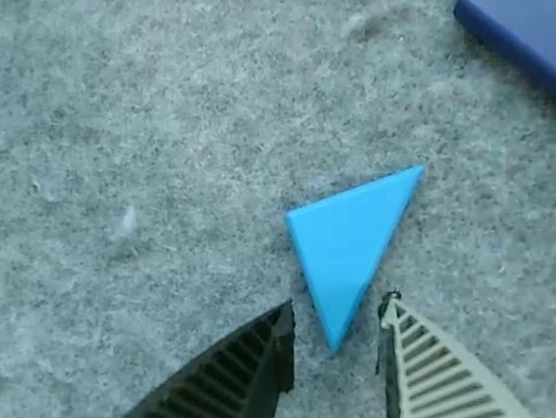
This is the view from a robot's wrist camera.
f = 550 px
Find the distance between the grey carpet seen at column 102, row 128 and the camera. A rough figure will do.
approx. 15 cm
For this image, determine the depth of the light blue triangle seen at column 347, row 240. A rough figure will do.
approx. 13 cm
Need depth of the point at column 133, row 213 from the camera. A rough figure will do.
approx. 15 cm
